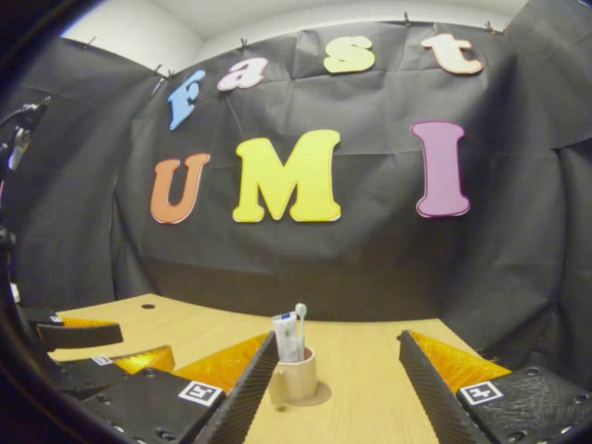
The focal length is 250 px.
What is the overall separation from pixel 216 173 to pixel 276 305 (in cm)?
57.0

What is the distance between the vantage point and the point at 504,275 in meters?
0.478

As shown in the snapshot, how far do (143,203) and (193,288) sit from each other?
1.742ft

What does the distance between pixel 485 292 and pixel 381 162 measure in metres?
0.519

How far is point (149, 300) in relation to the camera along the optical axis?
0.868 m

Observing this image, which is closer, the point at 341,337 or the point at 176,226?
the point at 341,337

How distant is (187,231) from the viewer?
0.883 m

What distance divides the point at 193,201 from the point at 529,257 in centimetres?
113.9

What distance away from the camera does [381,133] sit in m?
0.651

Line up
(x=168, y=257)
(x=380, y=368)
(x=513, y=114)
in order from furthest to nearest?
1. (x=168, y=257)
2. (x=513, y=114)
3. (x=380, y=368)

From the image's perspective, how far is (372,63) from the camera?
701mm

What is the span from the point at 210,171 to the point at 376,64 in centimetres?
76.7

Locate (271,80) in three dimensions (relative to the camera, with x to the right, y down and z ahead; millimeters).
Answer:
(-129, -645, 849)

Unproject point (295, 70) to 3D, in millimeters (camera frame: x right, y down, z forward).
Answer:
(-37, -690, 819)

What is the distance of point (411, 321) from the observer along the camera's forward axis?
24.87 inches

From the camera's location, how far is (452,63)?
55.1cm

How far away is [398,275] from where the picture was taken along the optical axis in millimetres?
628

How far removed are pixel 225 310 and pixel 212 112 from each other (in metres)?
0.898

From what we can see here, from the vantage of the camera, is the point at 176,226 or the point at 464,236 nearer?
the point at 464,236

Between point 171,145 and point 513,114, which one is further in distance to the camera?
point 171,145

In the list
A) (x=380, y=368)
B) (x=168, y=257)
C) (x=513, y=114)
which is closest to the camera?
(x=380, y=368)

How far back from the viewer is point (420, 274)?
60.7 centimetres

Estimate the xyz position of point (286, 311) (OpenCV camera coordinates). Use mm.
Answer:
(-41, 325, 751)
